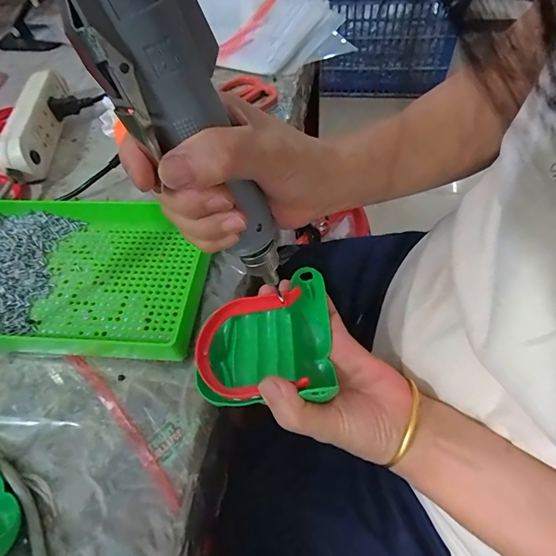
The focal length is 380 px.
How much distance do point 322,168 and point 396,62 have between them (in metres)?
1.63

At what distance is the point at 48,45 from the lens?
26.51 inches

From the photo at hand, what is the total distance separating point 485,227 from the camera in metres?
0.24

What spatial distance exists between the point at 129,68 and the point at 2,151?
37.1cm

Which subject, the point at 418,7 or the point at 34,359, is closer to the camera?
the point at 34,359

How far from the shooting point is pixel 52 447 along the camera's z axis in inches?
11.00

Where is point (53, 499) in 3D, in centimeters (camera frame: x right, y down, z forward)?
(-15.2, 15.1, 26.0)

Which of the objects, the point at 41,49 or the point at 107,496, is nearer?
the point at 107,496

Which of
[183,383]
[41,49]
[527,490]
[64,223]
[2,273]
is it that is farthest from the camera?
[41,49]

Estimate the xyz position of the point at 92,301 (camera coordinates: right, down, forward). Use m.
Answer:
(-0.163, 0.021, 0.334)

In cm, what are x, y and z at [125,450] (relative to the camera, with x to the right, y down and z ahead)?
(-11.0, 12.5, 27.5)

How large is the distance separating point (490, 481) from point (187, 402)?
0.685 ft

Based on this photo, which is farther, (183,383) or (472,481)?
(183,383)

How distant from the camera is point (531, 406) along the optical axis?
7.91 inches

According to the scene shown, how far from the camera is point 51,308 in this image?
0.34 metres

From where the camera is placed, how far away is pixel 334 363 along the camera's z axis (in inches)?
11.25

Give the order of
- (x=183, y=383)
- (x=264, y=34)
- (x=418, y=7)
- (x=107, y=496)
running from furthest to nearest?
(x=418, y=7) > (x=264, y=34) > (x=183, y=383) > (x=107, y=496)

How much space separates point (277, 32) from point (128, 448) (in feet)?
1.98

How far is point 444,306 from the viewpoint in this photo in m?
0.29

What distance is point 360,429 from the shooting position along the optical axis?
0.24 meters

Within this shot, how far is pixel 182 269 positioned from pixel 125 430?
0.455 ft

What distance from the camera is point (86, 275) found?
1.153ft

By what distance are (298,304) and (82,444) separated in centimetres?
18.9
